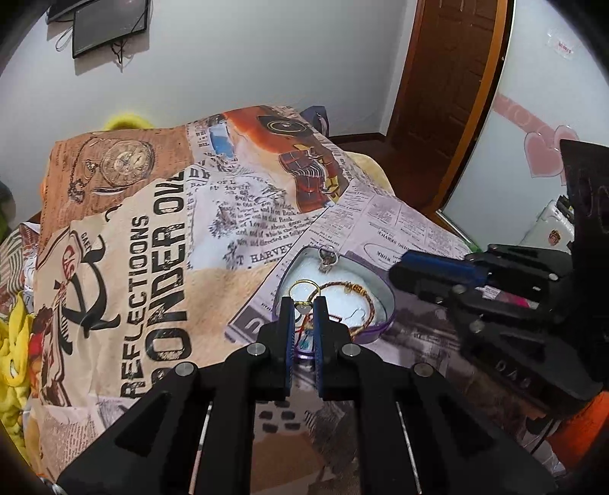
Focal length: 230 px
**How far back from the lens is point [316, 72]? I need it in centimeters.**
124 centimeters

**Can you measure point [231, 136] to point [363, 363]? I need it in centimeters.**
60 centimeters

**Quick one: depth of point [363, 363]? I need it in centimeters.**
7 centimeters

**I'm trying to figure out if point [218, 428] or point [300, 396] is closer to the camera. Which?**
point [218, 428]

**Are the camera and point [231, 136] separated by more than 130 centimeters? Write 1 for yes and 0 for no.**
0

